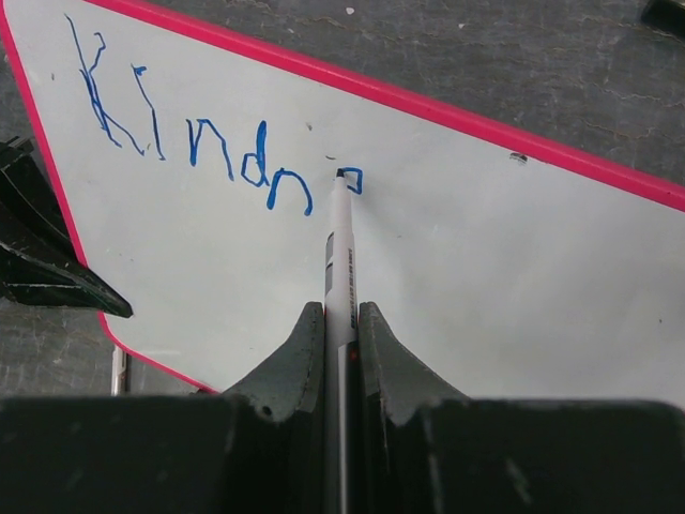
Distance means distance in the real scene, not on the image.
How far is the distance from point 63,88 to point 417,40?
0.956ft

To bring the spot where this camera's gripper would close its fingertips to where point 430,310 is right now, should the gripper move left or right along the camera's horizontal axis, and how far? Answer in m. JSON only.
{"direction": "right", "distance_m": 0.040}

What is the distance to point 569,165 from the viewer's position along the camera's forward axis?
148 mm

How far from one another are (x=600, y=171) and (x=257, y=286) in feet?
0.579

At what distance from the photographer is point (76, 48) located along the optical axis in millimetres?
196

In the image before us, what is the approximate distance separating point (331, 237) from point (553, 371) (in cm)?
12.8

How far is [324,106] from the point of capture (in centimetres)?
16.9

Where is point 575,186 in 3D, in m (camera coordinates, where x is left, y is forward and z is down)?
(-0.078, 0.152, -0.023)

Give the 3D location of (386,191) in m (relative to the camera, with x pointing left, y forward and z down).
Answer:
(-0.018, 0.182, -0.026)

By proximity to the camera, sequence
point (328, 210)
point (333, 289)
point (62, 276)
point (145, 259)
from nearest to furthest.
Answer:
point (333, 289), point (328, 210), point (145, 259), point (62, 276)

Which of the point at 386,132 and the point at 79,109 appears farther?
the point at 79,109

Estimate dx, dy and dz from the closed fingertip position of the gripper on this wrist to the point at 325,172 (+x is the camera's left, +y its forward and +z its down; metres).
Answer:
(0.008, 0.038, -0.052)

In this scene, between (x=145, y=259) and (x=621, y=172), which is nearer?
(x=621, y=172)

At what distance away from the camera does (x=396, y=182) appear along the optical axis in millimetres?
178

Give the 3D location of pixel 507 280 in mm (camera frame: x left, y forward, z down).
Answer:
(-67, 187, 9)

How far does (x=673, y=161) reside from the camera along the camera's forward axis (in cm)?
36.6

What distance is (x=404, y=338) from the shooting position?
0.236m

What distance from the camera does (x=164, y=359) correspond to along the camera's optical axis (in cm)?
36.1

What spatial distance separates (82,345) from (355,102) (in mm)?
355

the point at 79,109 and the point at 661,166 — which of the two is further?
the point at 661,166

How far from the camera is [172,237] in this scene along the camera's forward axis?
0.258m

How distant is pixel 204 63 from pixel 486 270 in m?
0.137

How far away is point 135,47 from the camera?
0.184 m

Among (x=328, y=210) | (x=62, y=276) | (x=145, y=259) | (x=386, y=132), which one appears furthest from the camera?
(x=62, y=276)

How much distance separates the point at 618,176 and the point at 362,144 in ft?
0.284

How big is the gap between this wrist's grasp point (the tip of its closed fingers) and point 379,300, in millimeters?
77

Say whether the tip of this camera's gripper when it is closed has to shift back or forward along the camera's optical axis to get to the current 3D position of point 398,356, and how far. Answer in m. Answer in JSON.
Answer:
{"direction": "back", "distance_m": 0.058}
